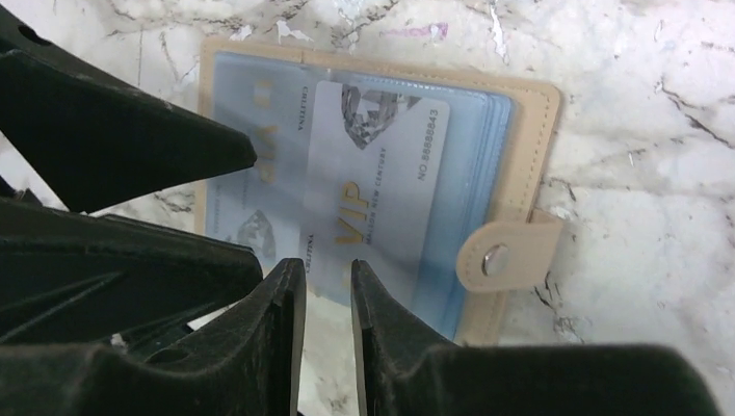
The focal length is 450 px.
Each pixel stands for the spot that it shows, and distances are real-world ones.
Between the spot at pixel (609,122) and the spot at pixel (86,115), how far is it?
From the spot at pixel (86,115) to the spot at pixel (609,122) it is 16.9 cm.

I'm trying to figure out if the spot at pixel (205,249) or the spot at pixel (292,54) is closer to the camera. Which?
Looking at the spot at pixel (205,249) and the spot at pixel (292,54), the camera sits closer to the spot at pixel (205,249).

Camera-to-spot at pixel (147,245) range?
From where the picture was taken, the spot at pixel (147,245) is about 10.5 cm away.

From the camera's point of view, is the spot at pixel (400,10) or the spot at pixel (232,78) farther away?
Between the spot at pixel (232,78) and the spot at pixel (400,10), the one lying at greater depth is the spot at pixel (232,78).

Where along the depth axis is the spot at pixel (609,122), counting from the camera?
From where the picture was taken, the spot at pixel (609,122) is about 14.4 cm away.

the depth at the spot at pixel (86,115)?
The camera sees the spot at pixel (86,115) at a depth of 14.5 cm.

what's the real distance the spot at pixel (400,10) to the spot at pixel (147,245)
The Euclidean distance from the spot at pixel (400,10) to the spot at pixel (147,245) measures 12.2 cm.

what is distance between the spot at pixel (232,78) and the spot at pixel (292,54)
The spot at pixel (292,54) lies at a distance from the spot at pixel (232,78) of about 3.4 cm.

